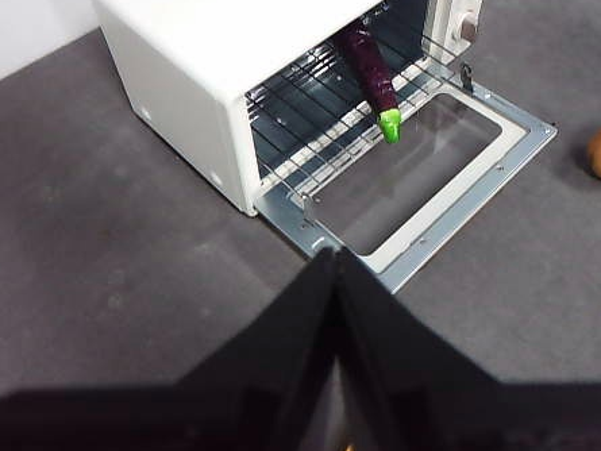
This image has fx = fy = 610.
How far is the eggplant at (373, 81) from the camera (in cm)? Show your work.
Real size ≈ 3.4 cm
Opposite edges: (361, 88), (391, 72)
Apparent size = √((391 − 361)² + (88 − 72)²) = 34 px
Distance from the camera = focal length × real size ÷ apparent size = 610 × 3.4 ÷ 34 = 61.0 cm
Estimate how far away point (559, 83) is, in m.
0.761
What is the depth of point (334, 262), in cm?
12.0
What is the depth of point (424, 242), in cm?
57.0
